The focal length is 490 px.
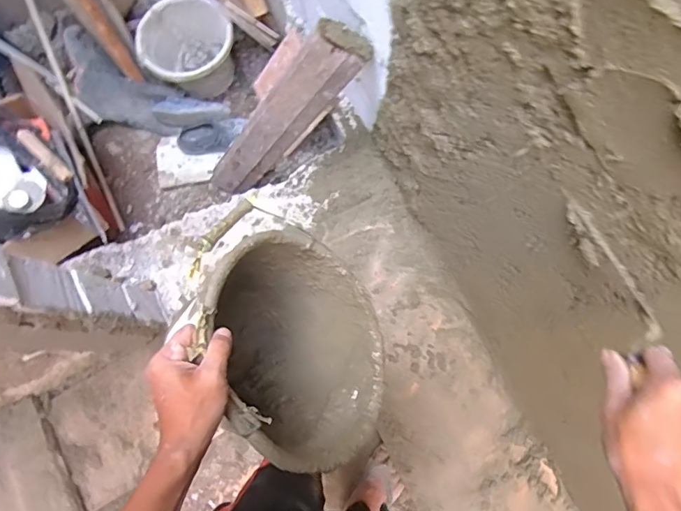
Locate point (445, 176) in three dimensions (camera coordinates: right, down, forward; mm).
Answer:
(203, -151, 948)

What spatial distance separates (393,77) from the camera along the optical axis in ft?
3.098

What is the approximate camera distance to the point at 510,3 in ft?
1.711

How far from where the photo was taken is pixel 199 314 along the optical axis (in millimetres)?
511

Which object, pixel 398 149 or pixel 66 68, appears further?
pixel 66 68

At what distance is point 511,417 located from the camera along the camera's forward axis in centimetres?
120.2

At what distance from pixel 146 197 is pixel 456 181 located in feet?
3.531

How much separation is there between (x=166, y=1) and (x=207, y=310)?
4.467 feet

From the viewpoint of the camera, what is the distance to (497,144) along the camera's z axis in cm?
70.6

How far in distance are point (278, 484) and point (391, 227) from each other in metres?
0.755

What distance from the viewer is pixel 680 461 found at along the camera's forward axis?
384mm

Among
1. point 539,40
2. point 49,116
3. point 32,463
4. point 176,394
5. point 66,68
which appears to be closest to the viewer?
point 176,394

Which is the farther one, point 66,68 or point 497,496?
point 66,68

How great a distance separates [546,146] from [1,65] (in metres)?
1.708

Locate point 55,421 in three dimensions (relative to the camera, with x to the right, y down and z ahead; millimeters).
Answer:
(-701, 408, 1235)

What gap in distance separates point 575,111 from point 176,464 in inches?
20.58

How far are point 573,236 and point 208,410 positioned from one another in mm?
481

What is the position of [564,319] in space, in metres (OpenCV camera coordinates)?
(0.339, 0.096, 0.739)

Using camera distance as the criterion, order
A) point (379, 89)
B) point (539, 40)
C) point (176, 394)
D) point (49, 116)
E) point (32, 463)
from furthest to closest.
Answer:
point (49, 116) > point (32, 463) > point (379, 89) > point (539, 40) > point (176, 394)

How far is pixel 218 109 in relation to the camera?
1.538 metres

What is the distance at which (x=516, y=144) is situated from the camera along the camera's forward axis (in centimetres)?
66.2

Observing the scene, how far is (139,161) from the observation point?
64.45 inches

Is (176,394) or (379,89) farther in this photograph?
(379,89)
